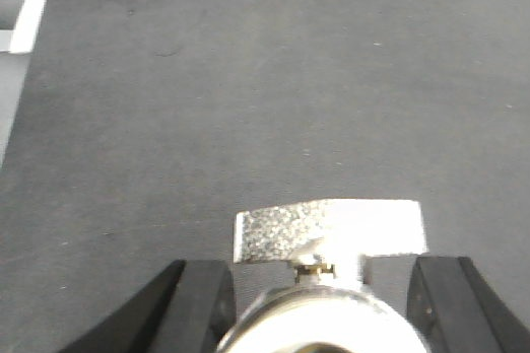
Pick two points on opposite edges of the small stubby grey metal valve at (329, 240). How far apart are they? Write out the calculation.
True span ~ 5.1 cm
Edge pixels: (235, 240), (425, 240)
Apparent span = 425 - 235 = 190 px
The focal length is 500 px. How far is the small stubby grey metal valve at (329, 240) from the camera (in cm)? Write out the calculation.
Distance = focal length * true span / apparent span = 500 * 5.1 / 190 = 13.4 cm
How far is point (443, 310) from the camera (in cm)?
9.4
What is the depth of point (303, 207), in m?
0.13
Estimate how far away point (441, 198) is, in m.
0.50
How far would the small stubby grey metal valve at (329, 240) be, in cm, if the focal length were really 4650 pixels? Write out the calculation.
Distance = focal length * true span / apparent span = 4650 * 5.1 / 190 = 124.8 cm
